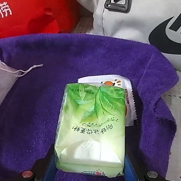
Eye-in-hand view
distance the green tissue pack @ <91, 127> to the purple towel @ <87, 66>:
10.0 cm
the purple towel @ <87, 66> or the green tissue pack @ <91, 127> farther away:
the purple towel
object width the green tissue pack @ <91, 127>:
5.3 cm
